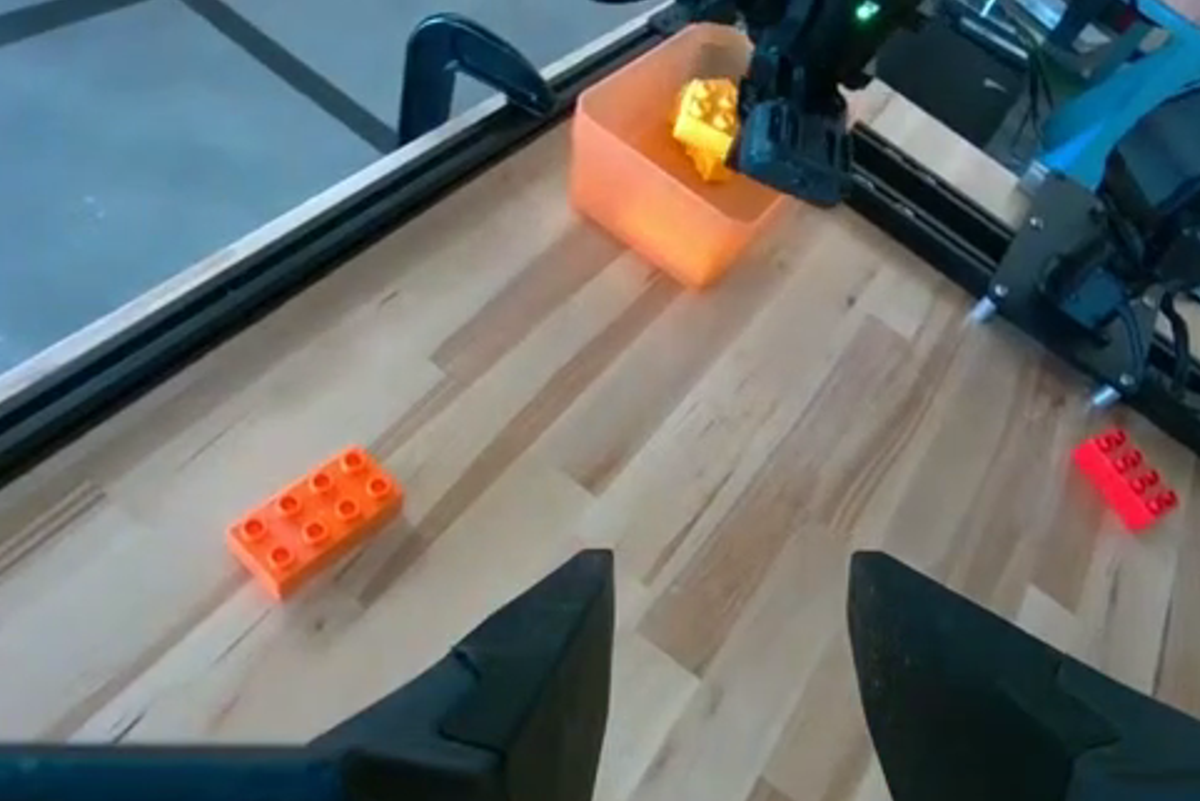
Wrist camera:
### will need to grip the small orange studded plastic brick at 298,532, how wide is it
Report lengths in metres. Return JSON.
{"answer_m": 0.036}

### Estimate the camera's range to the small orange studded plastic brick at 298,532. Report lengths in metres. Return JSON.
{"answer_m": 0.328}

